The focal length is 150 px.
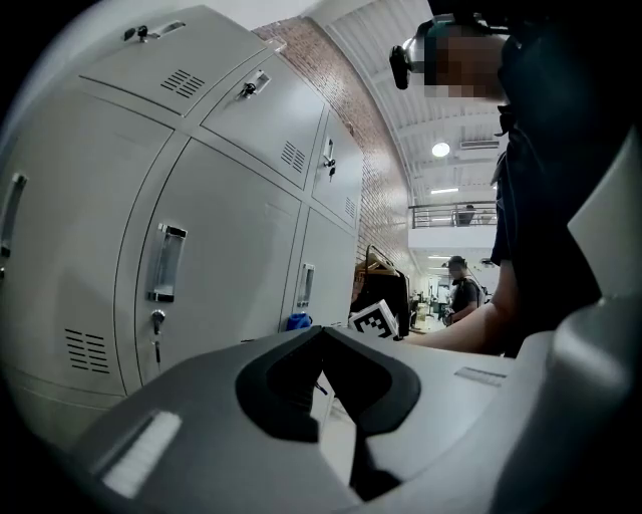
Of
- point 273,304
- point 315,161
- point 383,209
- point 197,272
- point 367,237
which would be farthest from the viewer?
point 383,209

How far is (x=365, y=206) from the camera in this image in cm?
203.6

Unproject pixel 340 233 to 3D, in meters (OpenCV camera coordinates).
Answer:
(0.060, -0.073, 0.484)

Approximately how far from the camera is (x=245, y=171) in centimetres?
24.4

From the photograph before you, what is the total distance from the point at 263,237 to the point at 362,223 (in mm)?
1851

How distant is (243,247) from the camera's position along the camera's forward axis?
0.252 metres

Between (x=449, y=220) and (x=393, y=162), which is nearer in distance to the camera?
(x=393, y=162)

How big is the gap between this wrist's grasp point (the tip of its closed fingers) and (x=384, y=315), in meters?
0.177

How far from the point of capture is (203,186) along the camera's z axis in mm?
192

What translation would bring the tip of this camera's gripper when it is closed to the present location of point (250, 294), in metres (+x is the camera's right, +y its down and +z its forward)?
(-0.142, 0.019, 0.152)

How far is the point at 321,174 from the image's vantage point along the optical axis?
0.411 meters

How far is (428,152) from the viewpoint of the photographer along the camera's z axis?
3.360 meters

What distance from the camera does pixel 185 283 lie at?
178 mm

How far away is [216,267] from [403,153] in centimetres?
518.3

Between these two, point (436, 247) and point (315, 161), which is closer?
point (315, 161)

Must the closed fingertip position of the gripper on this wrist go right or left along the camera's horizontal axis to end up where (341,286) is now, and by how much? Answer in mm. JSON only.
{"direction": "right", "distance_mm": 56}

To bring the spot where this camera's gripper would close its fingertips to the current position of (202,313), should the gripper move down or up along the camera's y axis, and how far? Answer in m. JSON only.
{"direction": "down", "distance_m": 0.038}

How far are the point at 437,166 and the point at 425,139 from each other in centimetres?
94.3

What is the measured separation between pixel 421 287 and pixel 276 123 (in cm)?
521.0

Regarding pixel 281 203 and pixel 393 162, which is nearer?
pixel 281 203

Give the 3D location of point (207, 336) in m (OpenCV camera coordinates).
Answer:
(-0.189, 0.133, 0.196)

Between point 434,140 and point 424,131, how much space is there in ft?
1.300

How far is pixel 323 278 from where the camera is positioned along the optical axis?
16.55 inches

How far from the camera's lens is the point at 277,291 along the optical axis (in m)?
0.307

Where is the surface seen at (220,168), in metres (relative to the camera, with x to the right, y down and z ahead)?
(-0.175, -0.151, 0.209)

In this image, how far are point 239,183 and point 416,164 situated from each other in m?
5.406

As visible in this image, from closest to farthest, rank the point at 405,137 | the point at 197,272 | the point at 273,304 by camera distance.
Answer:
1. the point at 197,272
2. the point at 273,304
3. the point at 405,137
